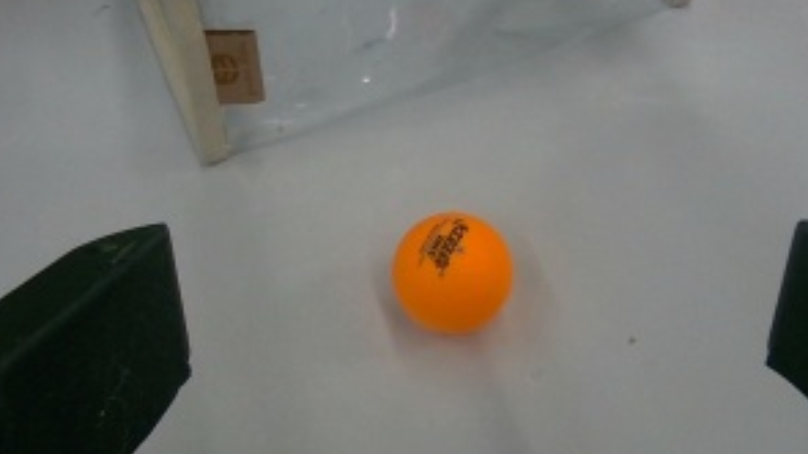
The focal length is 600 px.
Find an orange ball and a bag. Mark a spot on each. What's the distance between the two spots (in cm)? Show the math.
Orange ball: at (453, 261), depth ≈ 18.2 cm
Bag: at (316, 20), depth ≈ 29.2 cm
Difference across the image ≈ 13.3 cm
Depth difference = 29.2 - 18.2 = 11.0 cm
Total distance = √(difference across the image² + depth difference²) = √(13.3² + 11.0²) = 17.3 cm
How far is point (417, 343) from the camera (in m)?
0.209
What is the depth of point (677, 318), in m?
0.213
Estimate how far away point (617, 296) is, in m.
0.217
